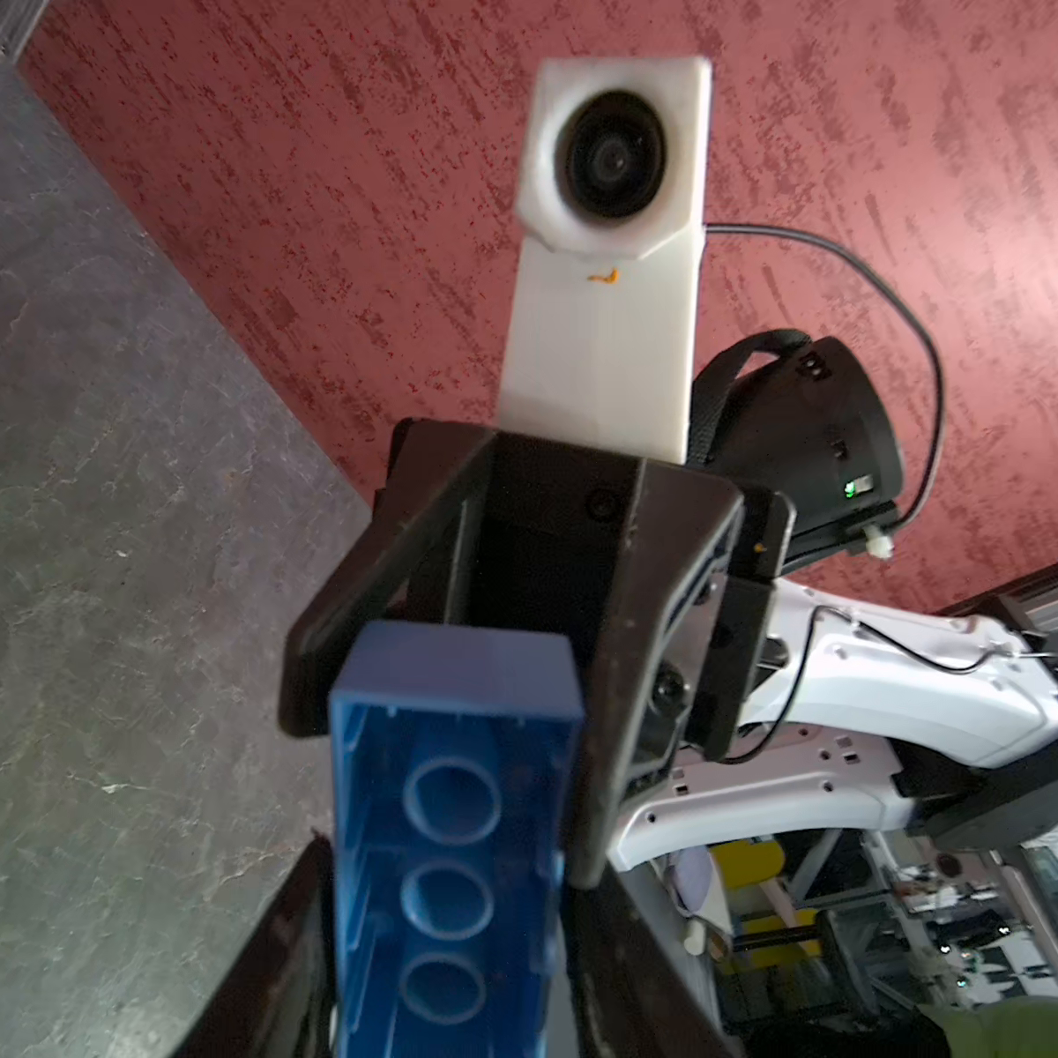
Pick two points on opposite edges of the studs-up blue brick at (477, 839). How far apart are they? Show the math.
Actual size ≈ 2.9 cm
Edges: (337, 839), (559, 839)
Size in pixels = 559 - 337 = 222 px
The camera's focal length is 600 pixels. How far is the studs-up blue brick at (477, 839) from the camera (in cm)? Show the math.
Distance = focal length · actual size / size in pixels = 600 · 2.9 / 222 = 7.8 cm
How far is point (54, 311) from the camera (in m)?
0.44
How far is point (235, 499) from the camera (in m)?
0.50
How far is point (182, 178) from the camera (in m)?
0.60
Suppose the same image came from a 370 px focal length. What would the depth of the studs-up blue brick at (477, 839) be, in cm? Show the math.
Distance = focal length · actual size / size in pixels = 370 · 2.9 / 222 = 4.8 cm
